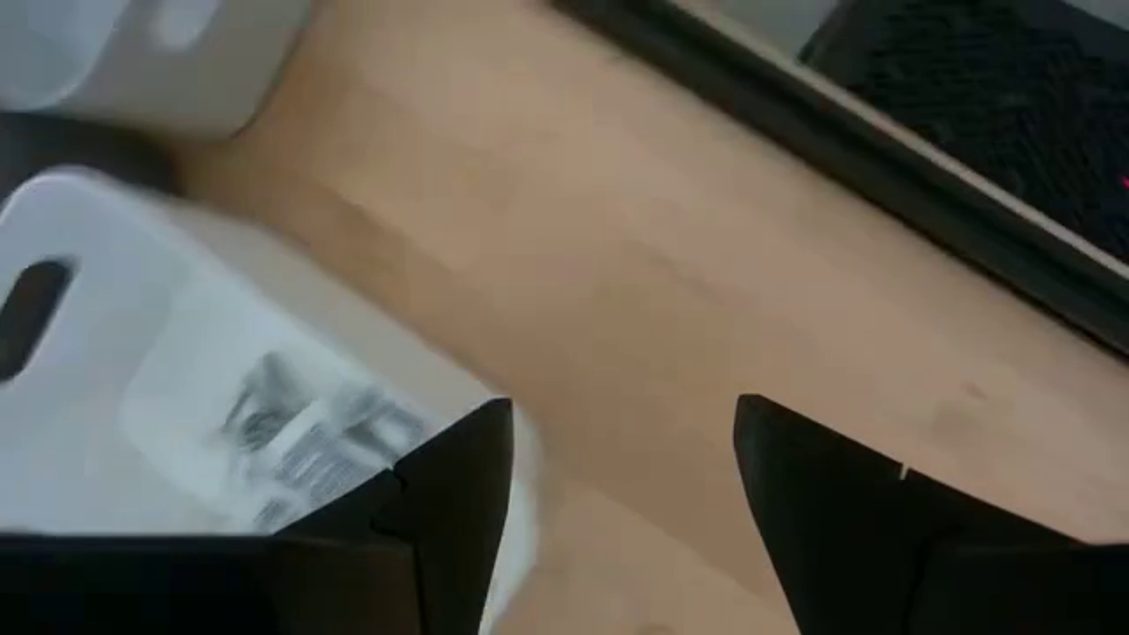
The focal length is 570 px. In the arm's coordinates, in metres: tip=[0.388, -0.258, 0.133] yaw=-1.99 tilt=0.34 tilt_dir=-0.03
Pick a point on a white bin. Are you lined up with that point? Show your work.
White bin: pixel (194, 298)
Spot straight below the gripper: (632, 350)
Offset right in the image ≈ -0.192 m
Offset up in the image ≈ 0.021 m
Image right, in the arm's axes = (cos(yaw), sin(yaw)) = (cos(-1.99), sin(-1.99)) = (-0.407, -0.913)
Image up, in the arm's axes = (-sin(yaw), cos(yaw)) = (0.913, -0.407)
Move = offset right × image right + offset up × image up = -0.192 × (-0.407, -0.913) + 0.021 × (0.913, -0.407) = (0.097, 0.167) m
New position = tip + move = (0.388, -0.258) + (0.097, 0.167) = (0.485, -0.091) m
Length of the move = √(0.097² + 0.167²) = 0.193 m
Lined up (within 0.02 m)? 0.193 ≥ 0.02, so no
